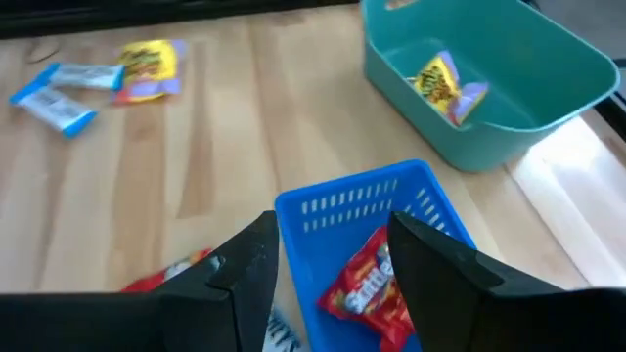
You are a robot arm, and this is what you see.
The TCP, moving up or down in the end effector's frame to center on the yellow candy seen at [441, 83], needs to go 1.1 inches up.
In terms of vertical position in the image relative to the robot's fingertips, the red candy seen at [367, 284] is further down.
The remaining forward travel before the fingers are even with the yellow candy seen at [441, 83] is 9.1 inches.
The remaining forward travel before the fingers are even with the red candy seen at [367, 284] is 3.5 inches.
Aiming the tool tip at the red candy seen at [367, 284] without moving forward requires 1.1 inches to the right and 3.8 inches down.
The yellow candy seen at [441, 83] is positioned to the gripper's right.
